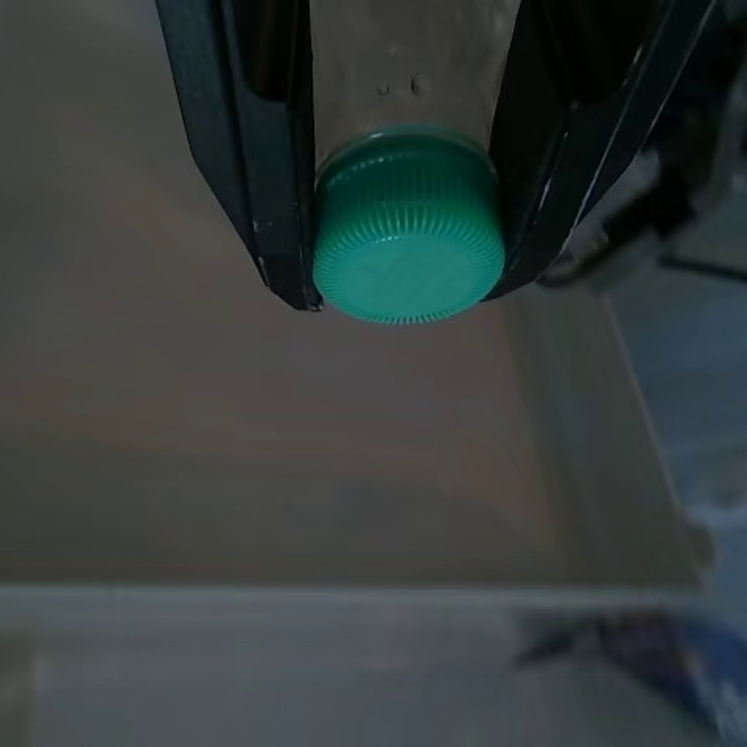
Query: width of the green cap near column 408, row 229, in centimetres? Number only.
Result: 2.4
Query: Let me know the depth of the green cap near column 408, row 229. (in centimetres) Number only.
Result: 7.8
